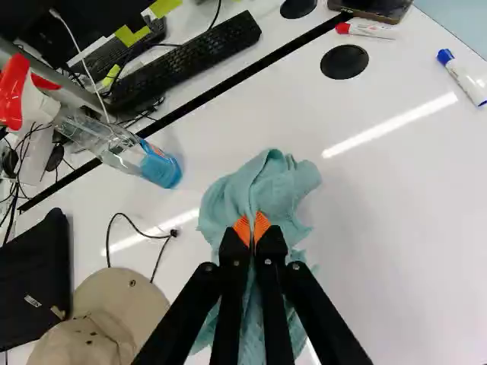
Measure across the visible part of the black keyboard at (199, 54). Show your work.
Physical span ≈ 42.5 cm
Opposite edges: (111, 105), (256, 22)
Span in pixels = √((256 - 111)² + (105 - 22)²) = 167 px
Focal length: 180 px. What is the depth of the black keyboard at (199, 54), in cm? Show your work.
Distance = focal length · physical span / span in pixels = 180 · 42.5 / 167 = 45.8 cm
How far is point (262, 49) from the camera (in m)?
0.435
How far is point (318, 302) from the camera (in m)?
0.100
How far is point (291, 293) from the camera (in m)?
0.115
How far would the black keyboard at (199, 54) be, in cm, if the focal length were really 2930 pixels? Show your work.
Distance = focal length · physical span / span in pixels = 2930 · 42.5 / 167 = 745.7 cm
